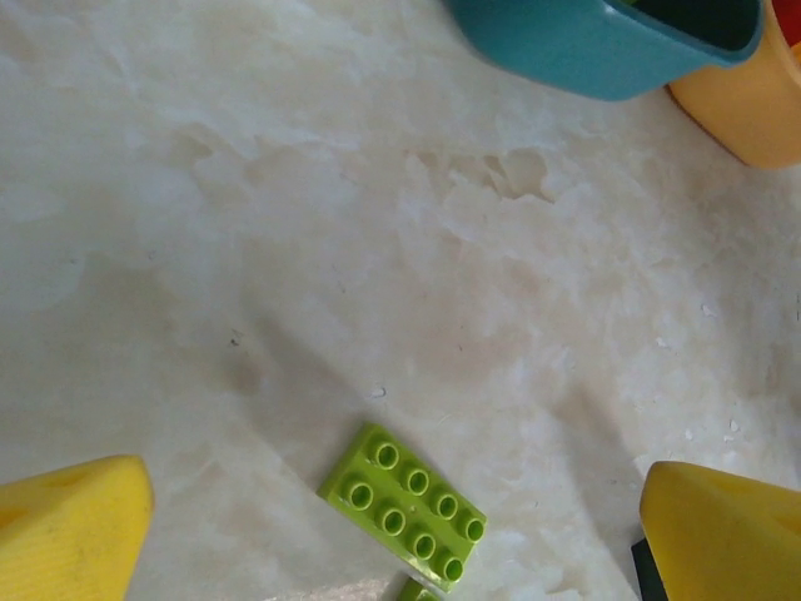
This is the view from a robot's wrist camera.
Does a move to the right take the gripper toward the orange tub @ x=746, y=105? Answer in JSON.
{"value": true}
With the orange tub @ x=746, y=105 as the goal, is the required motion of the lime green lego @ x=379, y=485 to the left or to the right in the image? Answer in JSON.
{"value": "right"}
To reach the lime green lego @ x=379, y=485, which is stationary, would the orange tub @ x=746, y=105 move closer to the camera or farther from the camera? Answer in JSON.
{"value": "closer"}
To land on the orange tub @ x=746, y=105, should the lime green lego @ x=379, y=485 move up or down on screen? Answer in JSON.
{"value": "up"}
